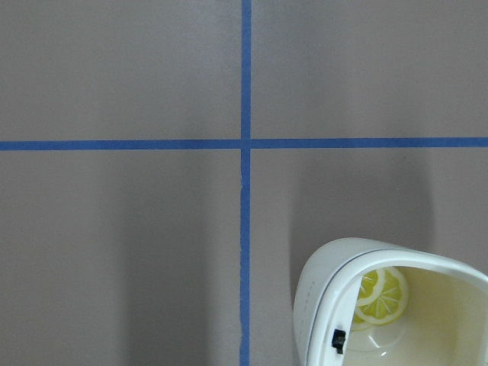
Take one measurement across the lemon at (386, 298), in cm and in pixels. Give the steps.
Real size ≈ 5.5 cm
Edges: (370, 322), (403, 276)
Apparent size = √((403 - 370)² + (322 - 276)²) = 57 px
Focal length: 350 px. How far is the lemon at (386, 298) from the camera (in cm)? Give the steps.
Distance from the camera = focal length · real size / apparent size = 350 · 5.5 / 57 = 33.8 cm
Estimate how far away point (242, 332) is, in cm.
36.2
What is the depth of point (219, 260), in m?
0.365
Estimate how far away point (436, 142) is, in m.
0.365
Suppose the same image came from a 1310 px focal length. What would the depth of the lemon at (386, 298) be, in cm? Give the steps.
Distance from the camera = focal length · real size / apparent size = 1310 · 5.5 / 57 = 126.4 cm
